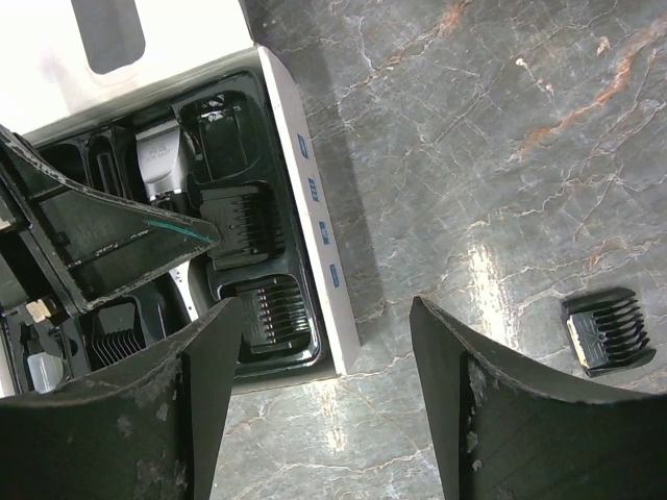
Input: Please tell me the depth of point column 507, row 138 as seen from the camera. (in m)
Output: It's roughly 0.27 m from the lens.
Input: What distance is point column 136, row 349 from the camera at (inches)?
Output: Maybe 11 in.
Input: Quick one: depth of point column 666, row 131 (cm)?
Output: Estimated at 25 cm.
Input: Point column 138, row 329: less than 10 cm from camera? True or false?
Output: False.
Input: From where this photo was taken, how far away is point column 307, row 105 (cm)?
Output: The camera is 30 cm from point column 307, row 105.
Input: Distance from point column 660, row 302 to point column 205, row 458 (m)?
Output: Straight line: 0.28 m.
